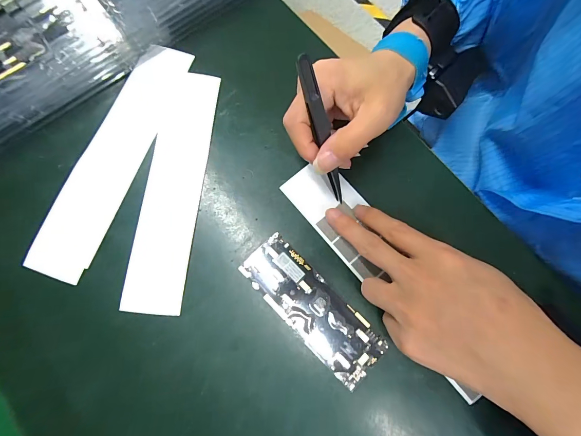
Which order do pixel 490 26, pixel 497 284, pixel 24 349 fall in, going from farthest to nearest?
pixel 490 26
pixel 24 349
pixel 497 284

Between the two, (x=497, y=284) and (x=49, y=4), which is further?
(x=49, y=4)

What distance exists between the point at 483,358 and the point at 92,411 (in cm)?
26.3

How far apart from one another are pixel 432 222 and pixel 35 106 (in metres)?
0.364

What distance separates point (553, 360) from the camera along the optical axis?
0.504 feet

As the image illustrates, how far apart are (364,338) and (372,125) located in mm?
156

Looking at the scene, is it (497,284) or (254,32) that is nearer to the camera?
(497,284)

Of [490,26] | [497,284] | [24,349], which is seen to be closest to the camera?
[497,284]

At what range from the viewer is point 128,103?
27.3cm

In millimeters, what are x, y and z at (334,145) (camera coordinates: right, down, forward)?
(31, -51, 202)

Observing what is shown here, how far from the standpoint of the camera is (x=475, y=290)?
166 mm

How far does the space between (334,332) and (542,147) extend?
0.209 metres

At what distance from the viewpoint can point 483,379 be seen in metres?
0.159

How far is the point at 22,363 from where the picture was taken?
212 mm

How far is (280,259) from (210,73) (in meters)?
0.190

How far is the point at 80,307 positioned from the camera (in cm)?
22.9

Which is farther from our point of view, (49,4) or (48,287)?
(49,4)

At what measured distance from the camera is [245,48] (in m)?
0.285

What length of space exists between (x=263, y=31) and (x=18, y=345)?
0.338 metres

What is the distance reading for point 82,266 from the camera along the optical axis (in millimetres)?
237

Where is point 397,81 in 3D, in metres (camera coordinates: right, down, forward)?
(0.078, -0.099, 0.211)

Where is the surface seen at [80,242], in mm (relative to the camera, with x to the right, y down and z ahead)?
(-176, 20, 243)

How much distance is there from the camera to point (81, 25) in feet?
0.836
